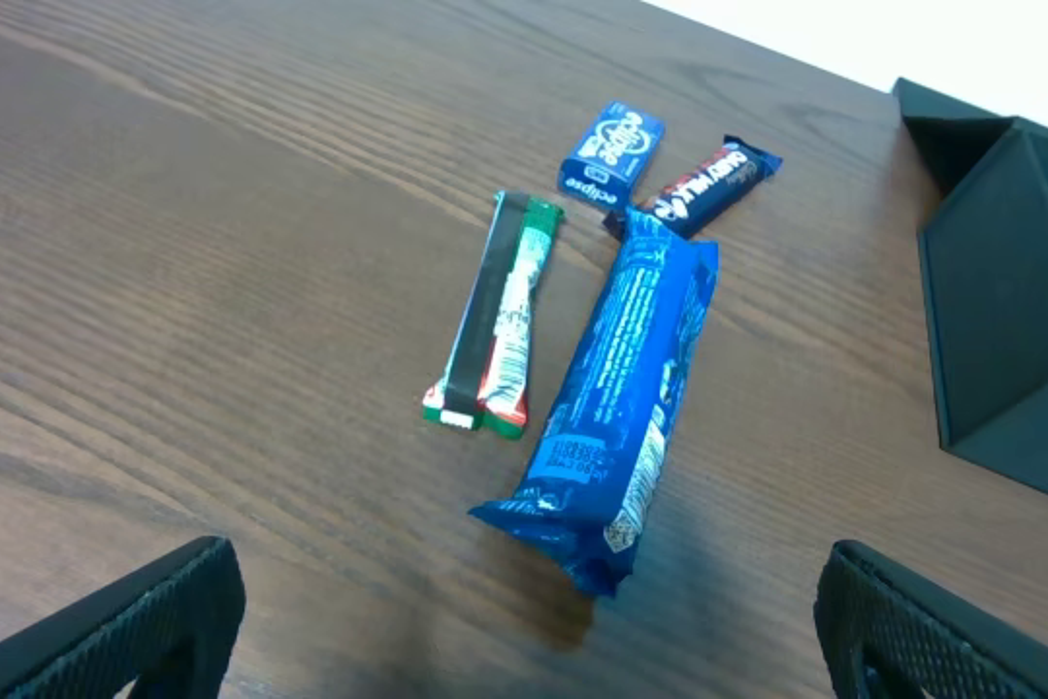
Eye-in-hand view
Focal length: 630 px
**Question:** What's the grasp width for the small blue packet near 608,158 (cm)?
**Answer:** 4 centimeters

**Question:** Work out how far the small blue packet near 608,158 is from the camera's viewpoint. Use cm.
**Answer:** It's about 34 centimeters away.

